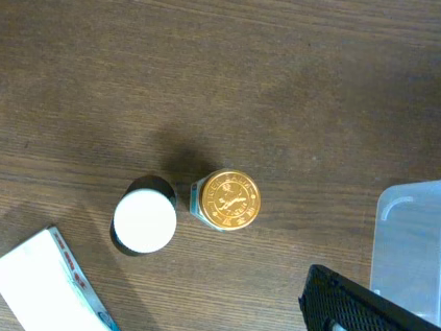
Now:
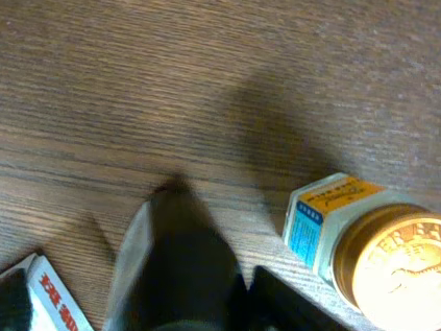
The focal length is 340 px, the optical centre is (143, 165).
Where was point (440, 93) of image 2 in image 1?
[260, 129]
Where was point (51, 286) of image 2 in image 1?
[60, 240]
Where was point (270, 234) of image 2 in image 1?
[184, 210]
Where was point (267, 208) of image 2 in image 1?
[180, 195]
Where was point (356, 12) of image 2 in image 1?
[210, 93]
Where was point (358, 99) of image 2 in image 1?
[219, 134]
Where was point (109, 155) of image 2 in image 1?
[92, 169]
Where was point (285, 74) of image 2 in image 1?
[180, 124]
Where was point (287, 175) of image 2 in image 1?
[188, 176]
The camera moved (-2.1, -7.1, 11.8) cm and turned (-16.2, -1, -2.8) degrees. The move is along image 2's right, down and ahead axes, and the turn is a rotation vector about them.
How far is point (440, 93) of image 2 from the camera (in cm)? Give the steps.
Match in image 1: (260, 129)
Lens distortion: too large to triangulate
Estimated depth ≈ 14.2 cm
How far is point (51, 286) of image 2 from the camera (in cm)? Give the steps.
Match in image 1: (60, 240)
Lens distortion: small
Without the rotation = (60, 240) rotated by (16.2, 1, 2.8) degrees = (67, 139)
Disparity in y = 139 − 286 = -147 px
Pixels from centre = 139 − 165 = -26 px
Depth = (focal length × move down − pixels from centre × move ahead) ÷ disparity = (340 × (-7.1) − (-26) × 11.8) ÷ (-147) = (-2414 − (-306.8)) ÷ (-147) = -2107.2 ÷ (-147) = 14.3 cm
